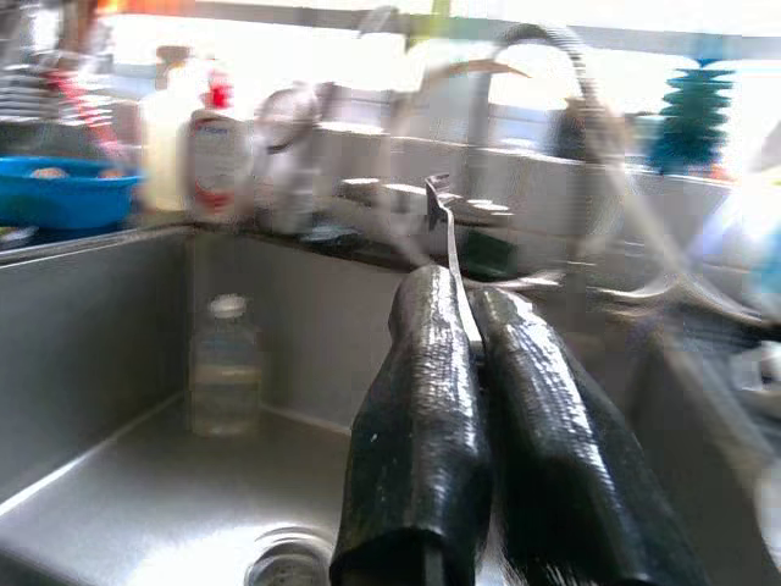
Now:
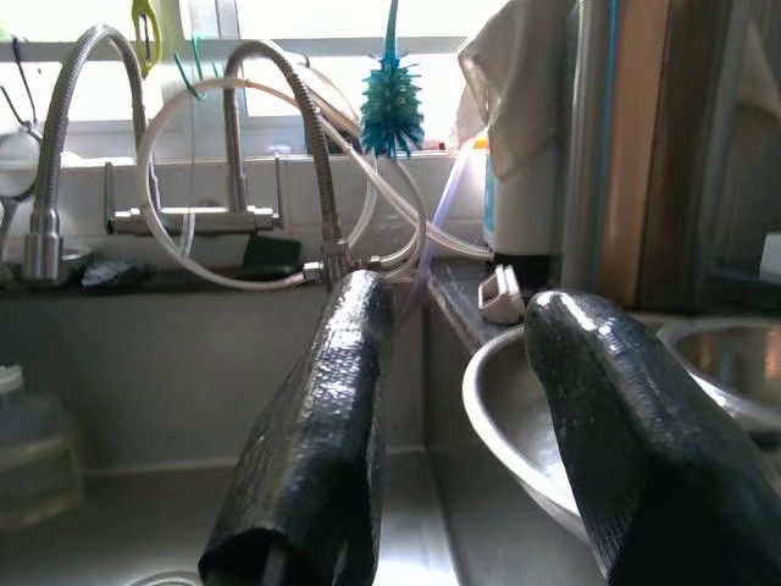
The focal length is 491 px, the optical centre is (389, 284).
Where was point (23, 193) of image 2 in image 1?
[281, 145]
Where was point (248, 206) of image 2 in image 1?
[477, 199]
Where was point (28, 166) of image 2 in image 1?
[288, 121]
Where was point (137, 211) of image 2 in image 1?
[372, 182]
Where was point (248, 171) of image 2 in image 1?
[486, 162]
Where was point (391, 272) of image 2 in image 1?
[620, 309]
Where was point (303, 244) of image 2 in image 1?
[520, 251]
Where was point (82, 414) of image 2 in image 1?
[274, 354]
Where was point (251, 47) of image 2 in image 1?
[531, 31]
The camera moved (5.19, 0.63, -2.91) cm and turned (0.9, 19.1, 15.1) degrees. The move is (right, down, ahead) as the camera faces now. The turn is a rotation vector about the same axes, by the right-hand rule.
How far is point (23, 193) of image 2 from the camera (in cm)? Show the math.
In image 1: (281, 145)
Lens distortion: small
With the camera's turn undone = (281, 145) rotated by (-0.9, -19.1, -15.1) degrees = (52, 194)
Shift in x = 52 - 23 = 29 px
Pixels from centre = 52 - 389 = -337 px
Depth = (focal length · move right - pixels from centre · move ahead) / shift = (491 · 5.19 - (-337) · (-2.91)) / 29 = (2548.29 - 980.67) / 29 = 1567.62 / 29 = 54.1 cm
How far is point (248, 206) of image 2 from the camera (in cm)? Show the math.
In image 1: (477, 199)
Lens distortion: small
With the camera's turn undone = (477, 199) rotated by (-0.9, -19.1, -15.1) degrees = (289, 208)
Shift in x = 289 - 248 = 41 px
Pixels from centre = 289 - 389 = -100 px
Depth = (focal length · move right - pixels from centre · move ahead) / shift = (491 · 5.19 - (-100) · (-2.91)) / 41 = (2548.29 - 291) / 41 = 2257.29 / 41 = 55.1 cm
